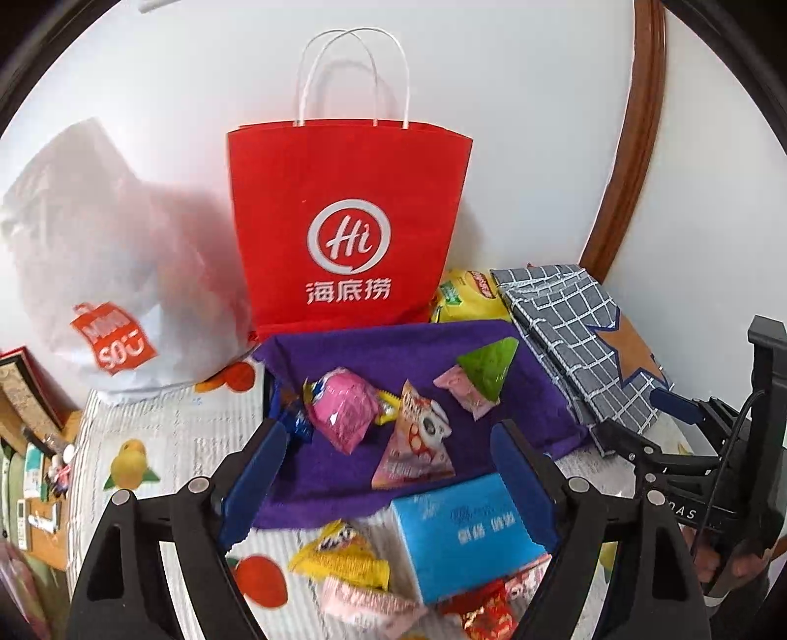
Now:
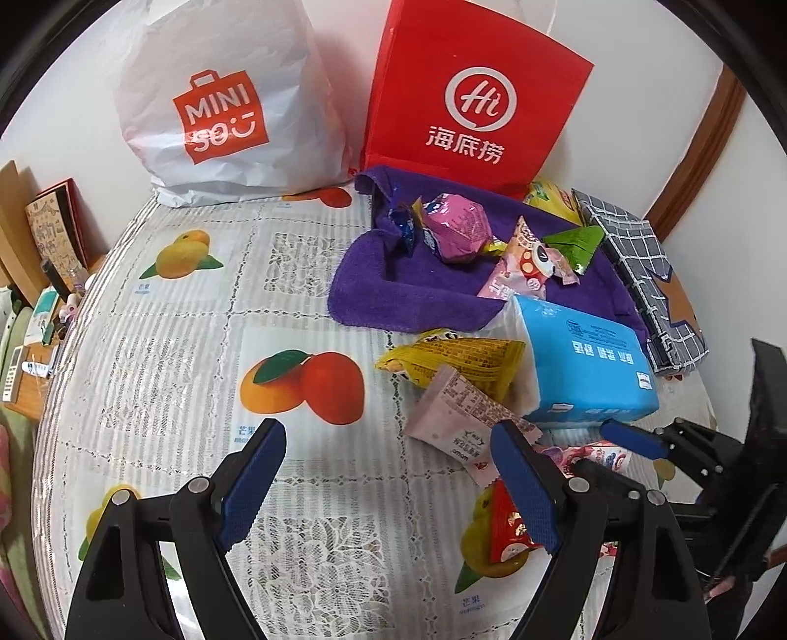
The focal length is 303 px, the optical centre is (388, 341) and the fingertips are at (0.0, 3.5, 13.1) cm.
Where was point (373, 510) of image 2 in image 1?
out of view
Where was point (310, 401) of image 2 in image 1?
[248, 593]
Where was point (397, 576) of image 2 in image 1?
out of view
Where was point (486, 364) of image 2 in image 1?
[360, 576]
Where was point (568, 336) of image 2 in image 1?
[453, 530]
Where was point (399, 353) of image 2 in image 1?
[301, 559]
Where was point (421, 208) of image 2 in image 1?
[309, 393]
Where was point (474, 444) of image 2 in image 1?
[371, 621]
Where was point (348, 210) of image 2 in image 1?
[252, 393]
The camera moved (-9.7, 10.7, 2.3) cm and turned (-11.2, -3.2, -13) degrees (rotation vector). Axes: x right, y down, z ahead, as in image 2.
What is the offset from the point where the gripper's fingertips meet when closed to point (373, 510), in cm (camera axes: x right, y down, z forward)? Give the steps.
In image 1: out of view, so can't triangulate
Depth by eye ≈ 15.6 cm
Right of the camera ≈ -0.8 cm
Down from the camera ≈ 9.7 cm
From the fingertips = (right, down, depth) − fingertips = (-0.8, 9.7, 15.6) − (0.0, 3.5, 13.1) = (-0.8, 6.2, 2.5) cm
Would closing now pinch that exact spot? no
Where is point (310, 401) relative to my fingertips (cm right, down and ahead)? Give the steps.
In image 1: (248, 593)
Lens distortion: too large to triangulate
Depth by eye ≈ 18.6 cm
Right of the camera ≈ -4.9 cm
Down from the camera ≈ 3.8 cm
From the fingertips = (right, down, depth) − fingertips = (-4.9, 3.8, 18.6) − (0.0, 3.5, 13.1) = (-4.9, 0.3, 5.5) cm
Would closing now pinch that exact spot? no
